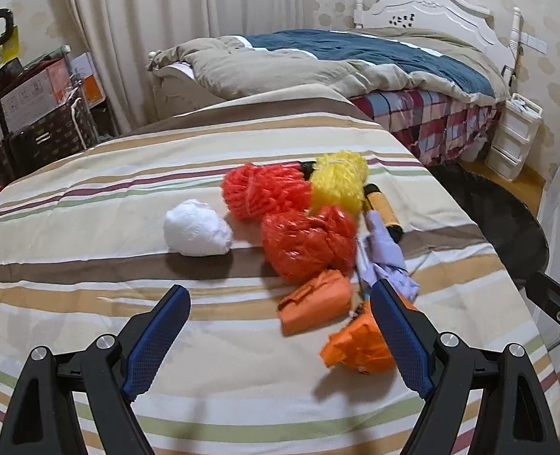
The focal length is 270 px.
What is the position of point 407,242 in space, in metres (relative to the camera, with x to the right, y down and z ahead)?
(0.112, 0.014, 0.215)

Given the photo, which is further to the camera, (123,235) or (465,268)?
(123,235)

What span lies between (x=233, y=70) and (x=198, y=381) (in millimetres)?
638

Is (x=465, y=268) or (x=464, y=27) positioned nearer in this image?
(x=465, y=268)

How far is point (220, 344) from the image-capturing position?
0.16 m

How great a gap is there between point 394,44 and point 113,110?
1.91 metres

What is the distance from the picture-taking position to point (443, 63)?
3.086ft

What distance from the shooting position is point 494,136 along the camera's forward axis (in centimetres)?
130.6

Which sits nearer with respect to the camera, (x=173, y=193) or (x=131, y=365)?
(x=131, y=365)

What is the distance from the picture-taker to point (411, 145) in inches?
28.79

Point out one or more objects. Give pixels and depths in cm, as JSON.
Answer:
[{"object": "bin", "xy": [505, 219], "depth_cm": 38.3}, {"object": "striped-cloth worktop", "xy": [102, 237], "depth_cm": 23.2}, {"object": "striped table", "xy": [58, 237], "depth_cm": 23.1}]

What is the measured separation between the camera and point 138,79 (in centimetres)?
147.3

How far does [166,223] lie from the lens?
0.19 meters

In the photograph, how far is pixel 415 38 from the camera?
4.515ft

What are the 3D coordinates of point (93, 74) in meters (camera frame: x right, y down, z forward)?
(-1.146, -0.924, 1.126)

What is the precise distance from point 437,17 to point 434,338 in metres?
2.42

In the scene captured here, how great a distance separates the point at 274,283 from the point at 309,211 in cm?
6.2

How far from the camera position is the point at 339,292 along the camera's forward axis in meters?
0.17
